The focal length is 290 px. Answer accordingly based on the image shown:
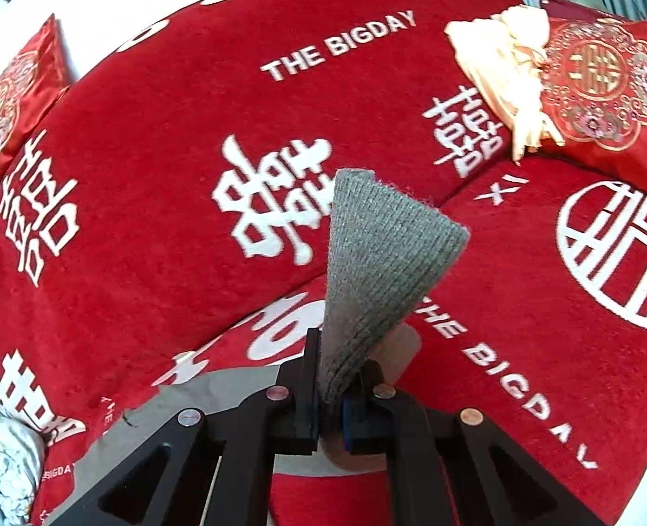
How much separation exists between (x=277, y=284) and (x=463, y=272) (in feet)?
0.887

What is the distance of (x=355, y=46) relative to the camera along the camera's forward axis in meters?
0.378

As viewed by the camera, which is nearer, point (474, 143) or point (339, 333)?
point (339, 333)

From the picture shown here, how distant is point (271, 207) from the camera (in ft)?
1.289

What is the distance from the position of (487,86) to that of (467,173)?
0.583 ft

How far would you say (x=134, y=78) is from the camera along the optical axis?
0.305 meters

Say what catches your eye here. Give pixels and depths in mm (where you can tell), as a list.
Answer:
- cream cloth (502,78): 373 mm
- red embroidered cushion (613,96)

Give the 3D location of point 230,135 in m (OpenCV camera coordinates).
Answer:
(-0.136, -0.185, 0.372)

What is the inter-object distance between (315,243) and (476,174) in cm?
32.1

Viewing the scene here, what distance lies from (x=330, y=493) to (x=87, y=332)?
457 mm

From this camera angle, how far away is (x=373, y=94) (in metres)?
0.395

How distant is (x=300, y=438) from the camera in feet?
0.214

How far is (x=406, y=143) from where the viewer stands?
1.355 ft

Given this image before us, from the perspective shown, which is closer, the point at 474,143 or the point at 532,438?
the point at 532,438

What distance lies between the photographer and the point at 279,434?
0.067 meters

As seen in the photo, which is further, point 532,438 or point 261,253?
point 261,253

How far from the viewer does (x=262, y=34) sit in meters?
0.345

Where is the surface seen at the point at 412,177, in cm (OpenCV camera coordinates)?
(14.1, -13.7, 42.5)
